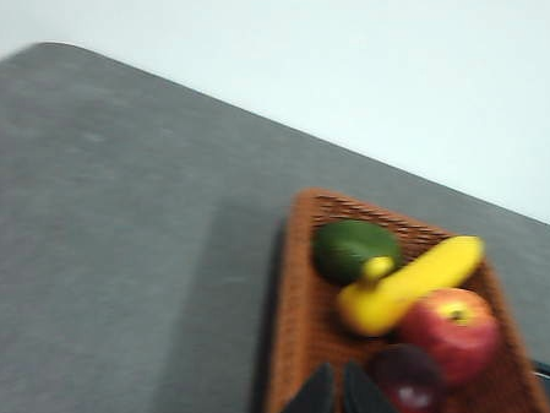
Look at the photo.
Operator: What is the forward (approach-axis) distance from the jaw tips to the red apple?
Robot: 235 millimeters
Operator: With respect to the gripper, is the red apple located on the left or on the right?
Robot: right
